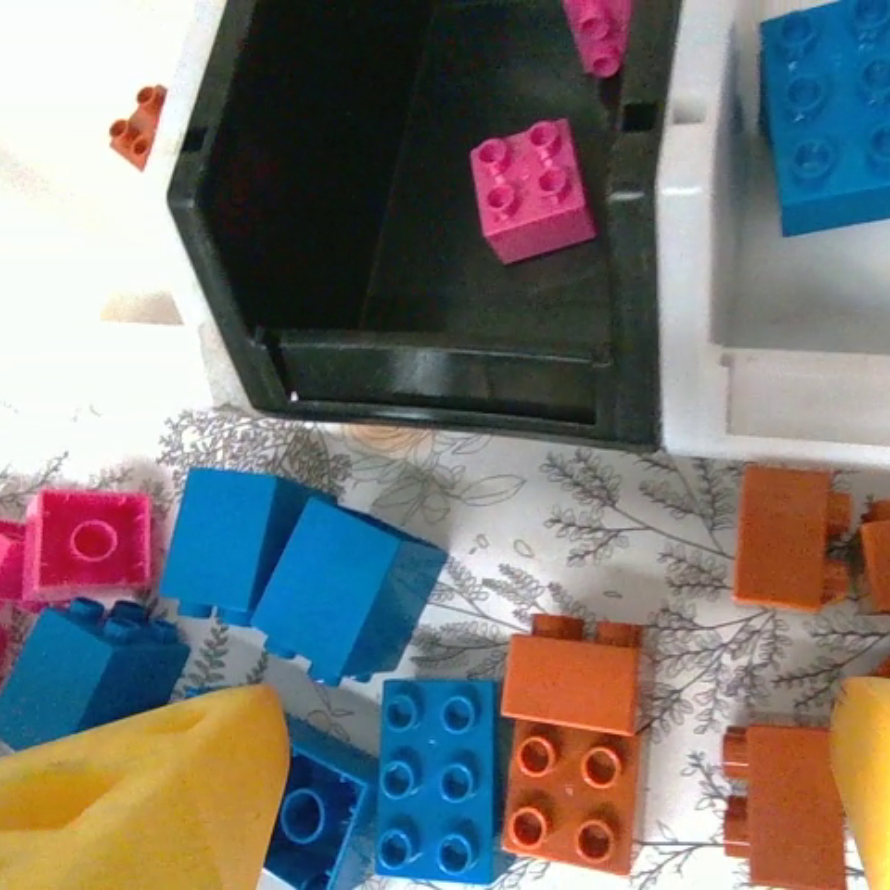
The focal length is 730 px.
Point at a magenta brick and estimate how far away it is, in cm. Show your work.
Pixel: (531, 195)
Edges: (515, 135), (544, 252)
Size in the image = √((544 − 515)² + (252 − 135)²) = 121 px
Actual size ≈ 3.6 cm
Depth = focal length × actual size / size in the image = 730 × 3.6 / 121 = 21.7 cm
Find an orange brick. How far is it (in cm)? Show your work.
Pixel: (790, 510)
Edges: (790, 607), (799, 471)
Size in the image = √((799 − 790)² + (607 − 471)²) = 136 px
Actual size ≈ 3.1 cm
Depth = focal length × actual size / size in the image = 730 × 3.1 / 136 = 16.6 cm
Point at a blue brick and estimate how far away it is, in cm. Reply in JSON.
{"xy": [89, 668], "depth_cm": 20.5}
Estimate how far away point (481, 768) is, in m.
0.180
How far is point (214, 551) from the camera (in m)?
0.204
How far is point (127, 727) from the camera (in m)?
0.078
